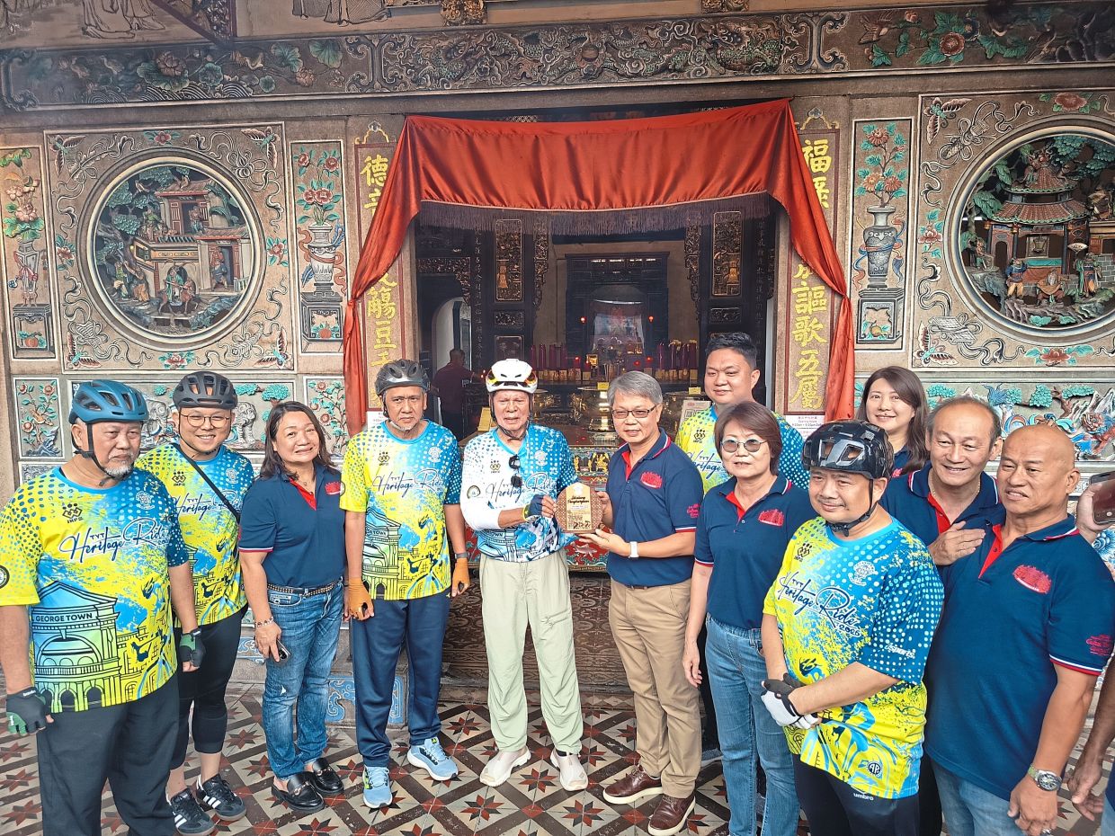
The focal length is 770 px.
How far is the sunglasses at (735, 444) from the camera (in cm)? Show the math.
Edge pixels: (720, 442), (766, 442)
Actual size ~ 14.1 cm
Size in the image = 766 - 720 = 46 px
Distance from the camera = focal length * actual size / size in the image = 770 * 14.1 / 46 = 236.0 cm
